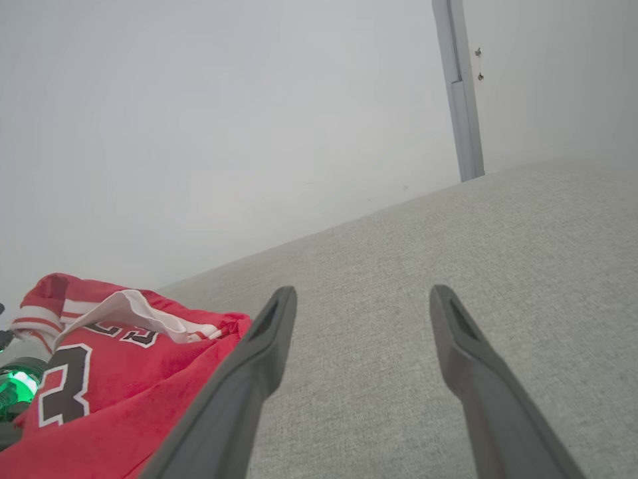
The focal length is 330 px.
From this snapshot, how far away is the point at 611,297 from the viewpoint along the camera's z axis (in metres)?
0.188

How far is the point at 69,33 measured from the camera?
464 mm

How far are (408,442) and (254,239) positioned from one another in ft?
1.602

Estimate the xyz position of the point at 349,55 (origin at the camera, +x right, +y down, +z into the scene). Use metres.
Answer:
(0.045, -0.276, 0.490)

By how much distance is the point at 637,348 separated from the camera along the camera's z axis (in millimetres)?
158

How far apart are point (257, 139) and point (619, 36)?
66.9 cm

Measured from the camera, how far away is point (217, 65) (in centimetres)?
49.1

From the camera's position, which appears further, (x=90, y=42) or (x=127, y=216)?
(x=127, y=216)

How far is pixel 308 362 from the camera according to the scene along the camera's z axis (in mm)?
235

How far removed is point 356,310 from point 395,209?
0.180 m

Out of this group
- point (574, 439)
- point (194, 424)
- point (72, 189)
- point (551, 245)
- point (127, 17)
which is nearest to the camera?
point (194, 424)

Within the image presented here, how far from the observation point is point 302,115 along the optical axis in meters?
0.527

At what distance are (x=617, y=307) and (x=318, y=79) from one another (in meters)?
0.468

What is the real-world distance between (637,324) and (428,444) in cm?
14.0

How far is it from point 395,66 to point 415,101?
0.202 ft

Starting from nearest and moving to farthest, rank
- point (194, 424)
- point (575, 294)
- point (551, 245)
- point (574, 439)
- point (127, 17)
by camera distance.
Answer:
1. point (194, 424)
2. point (574, 439)
3. point (575, 294)
4. point (551, 245)
5. point (127, 17)

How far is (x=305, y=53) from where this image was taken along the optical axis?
0.488 meters

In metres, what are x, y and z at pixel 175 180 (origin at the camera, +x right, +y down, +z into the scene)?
(-0.233, -0.096, 0.564)

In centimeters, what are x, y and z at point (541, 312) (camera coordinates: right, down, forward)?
(14.4, 4.7, 19.8)

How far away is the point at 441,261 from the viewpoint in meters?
0.275

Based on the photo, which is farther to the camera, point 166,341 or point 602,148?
point 602,148

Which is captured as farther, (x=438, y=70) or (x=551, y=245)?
(x=438, y=70)

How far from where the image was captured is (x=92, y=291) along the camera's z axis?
26.5 centimetres
